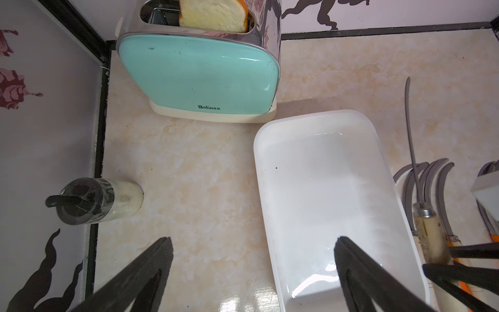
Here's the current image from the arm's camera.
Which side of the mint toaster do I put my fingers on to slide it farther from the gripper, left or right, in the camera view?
right
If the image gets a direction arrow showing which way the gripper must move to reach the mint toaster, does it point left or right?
left
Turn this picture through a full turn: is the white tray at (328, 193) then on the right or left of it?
right
